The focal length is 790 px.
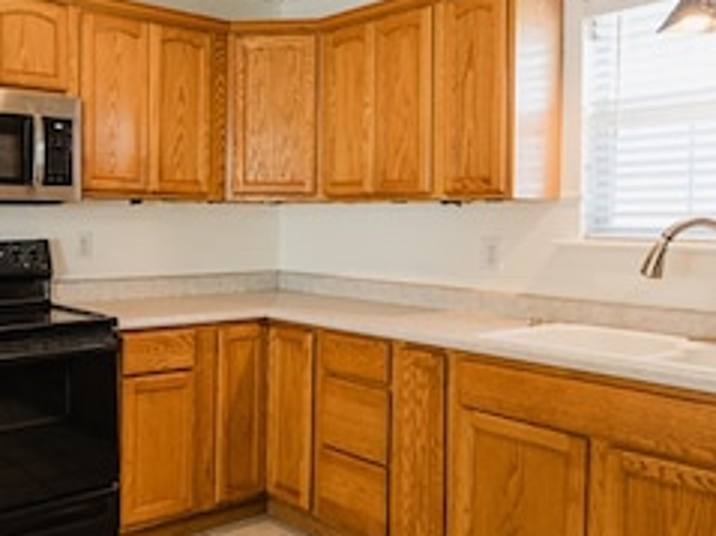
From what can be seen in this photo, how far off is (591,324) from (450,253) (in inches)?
27.3

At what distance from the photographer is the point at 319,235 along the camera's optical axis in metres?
4.17

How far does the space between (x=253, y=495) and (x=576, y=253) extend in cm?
165

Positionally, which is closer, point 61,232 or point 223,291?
point 61,232

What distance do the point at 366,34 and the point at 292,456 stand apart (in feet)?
6.04

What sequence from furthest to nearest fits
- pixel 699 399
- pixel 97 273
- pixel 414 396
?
pixel 97 273 > pixel 414 396 > pixel 699 399

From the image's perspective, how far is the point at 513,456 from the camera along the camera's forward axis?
267 centimetres

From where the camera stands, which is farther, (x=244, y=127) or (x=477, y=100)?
(x=244, y=127)

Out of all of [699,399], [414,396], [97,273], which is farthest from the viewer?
[97,273]

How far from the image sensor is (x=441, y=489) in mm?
2861

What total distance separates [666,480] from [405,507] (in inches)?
36.6

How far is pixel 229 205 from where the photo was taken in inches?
160

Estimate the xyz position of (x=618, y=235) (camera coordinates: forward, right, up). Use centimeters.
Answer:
(316, 90, 13)

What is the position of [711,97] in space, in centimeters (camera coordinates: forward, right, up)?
(294, 113, 58)

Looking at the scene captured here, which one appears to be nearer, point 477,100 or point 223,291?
point 477,100

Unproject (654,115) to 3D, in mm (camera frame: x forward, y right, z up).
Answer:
(3066, 995, 549)

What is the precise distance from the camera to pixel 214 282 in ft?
13.2

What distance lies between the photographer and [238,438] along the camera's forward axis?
3.33m

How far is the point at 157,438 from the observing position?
3062 millimetres

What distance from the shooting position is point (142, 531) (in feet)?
10.1

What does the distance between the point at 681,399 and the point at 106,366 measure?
184 cm

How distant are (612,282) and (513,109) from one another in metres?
0.72

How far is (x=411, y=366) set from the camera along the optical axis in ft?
9.61
